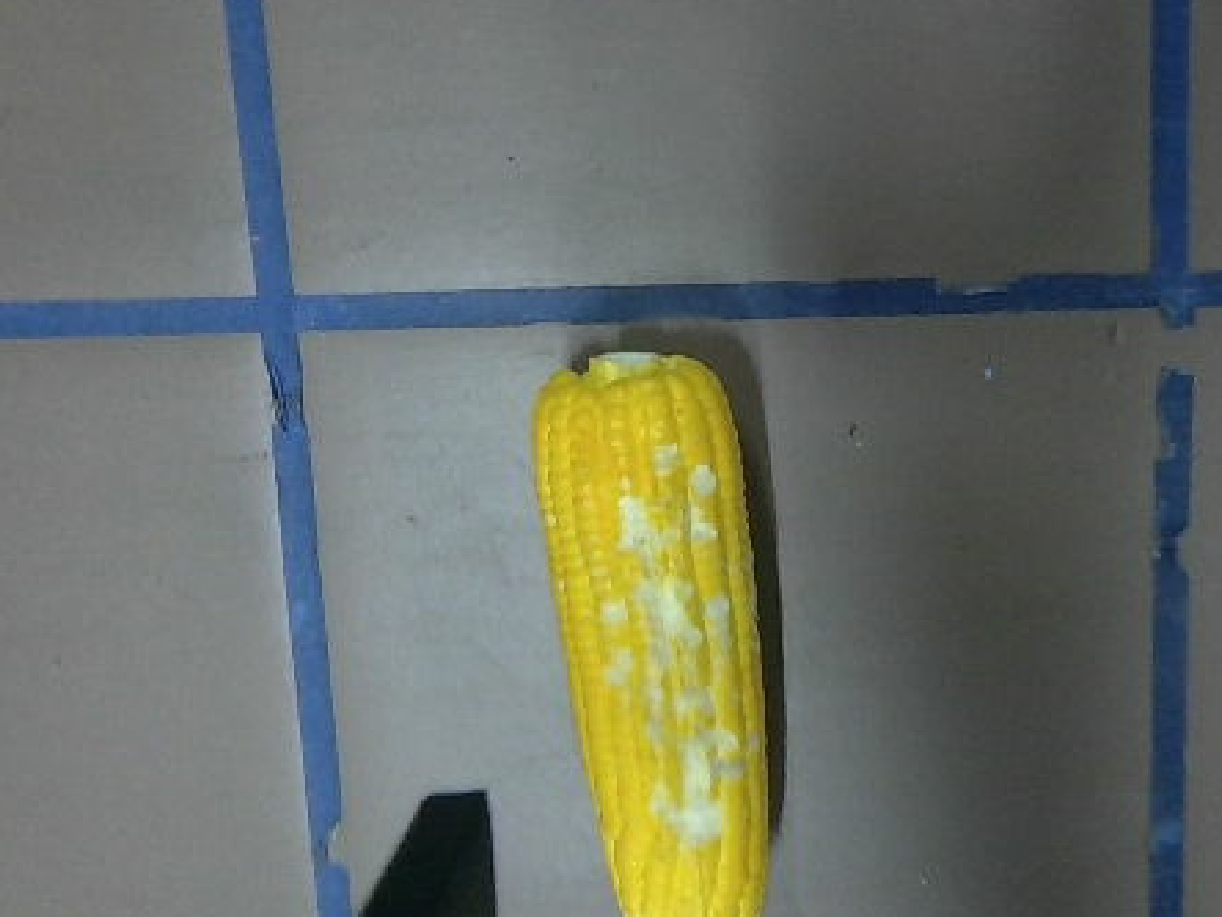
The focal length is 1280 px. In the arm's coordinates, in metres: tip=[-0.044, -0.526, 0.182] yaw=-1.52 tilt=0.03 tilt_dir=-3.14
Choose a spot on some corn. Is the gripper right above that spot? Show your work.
Corn: at (634, 439)
Spot straight below the gripper: (824, 474)
Error right in the image ~ -0.046 m
Error up in the image ~ 0.020 m
Image right, in the arm's axes = (cos(yaw), sin(yaw)) = (cos(-1.52), sin(-1.52)) = (0.051, -0.999)
Image up, in the arm's axes = (-sin(yaw), cos(yaw)) = (0.999, 0.051)
Move = error right * image right + error up * image up = -0.046 * (0.051, -0.999) + 0.020 * (0.999, 0.051) = (0.018, 0.047) m
New position = tip + move = (-0.044, -0.526) + (0.018, 0.047) = (-0.026, -0.479) m
Distance to move = sqrt(0.018**2 + 0.047**2) = 0.050 m
Lined up (within 0.02 m)? 0.050 >= 0.02, so no
